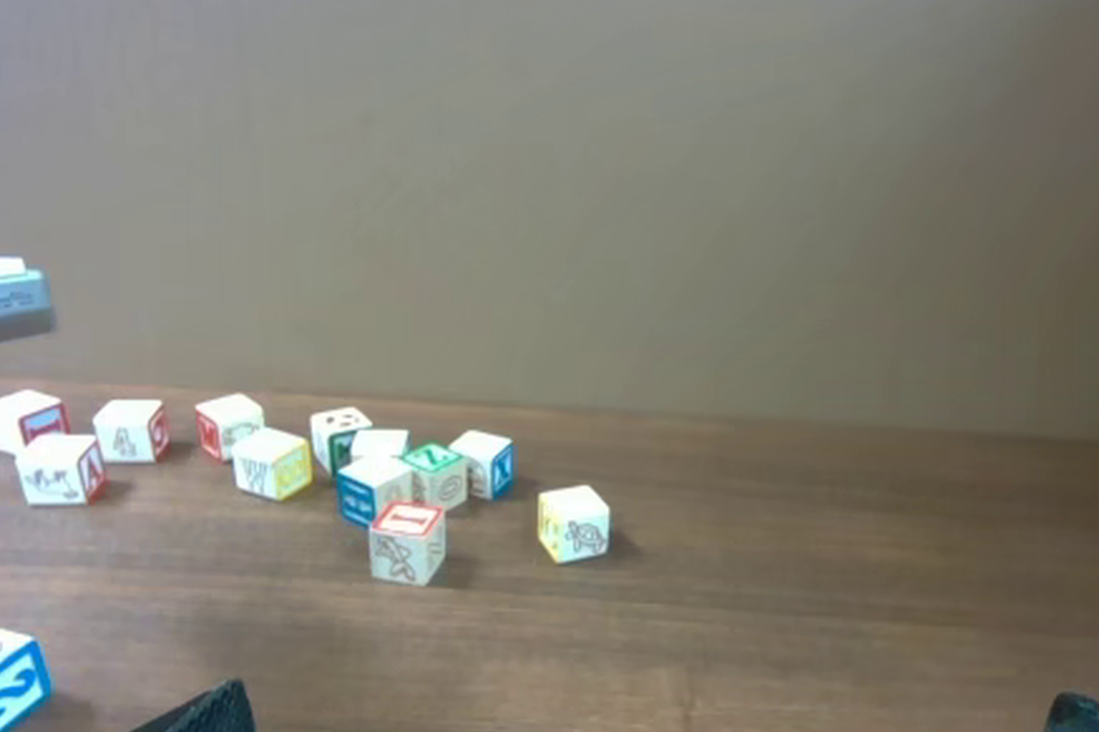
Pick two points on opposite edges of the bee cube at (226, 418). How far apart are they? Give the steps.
True size ≈ 4.0 cm
Edges: (201, 444), (247, 398)
Apparent size = sqrt((247 - 201)^2 + (444 - 398)^2) = 65 px
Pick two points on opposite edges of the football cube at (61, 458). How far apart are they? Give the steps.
True size ≈ 4.0 cm
Edges: (61, 433), (61, 504)
Apparent size = 504 - 433 = 71 px
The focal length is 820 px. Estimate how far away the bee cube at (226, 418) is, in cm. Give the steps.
Distance = focal length * true size / apparent size = 820 * 4.0 / 65 = 50.5 cm
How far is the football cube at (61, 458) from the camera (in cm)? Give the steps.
Distance = focal length * true size / apparent size = 820 * 4.0 / 71 = 46.2 cm
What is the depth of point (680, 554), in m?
0.46
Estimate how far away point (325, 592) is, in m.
0.40
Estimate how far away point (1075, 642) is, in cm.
42.0
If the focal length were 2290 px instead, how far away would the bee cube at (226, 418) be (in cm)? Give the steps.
Distance = focal length * true size / apparent size = 2290 * 4.0 / 65 = 140.9 cm
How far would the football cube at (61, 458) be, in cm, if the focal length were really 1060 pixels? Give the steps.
Distance = focal length * true size / apparent size = 1060 * 4.0 / 71 = 59.7 cm
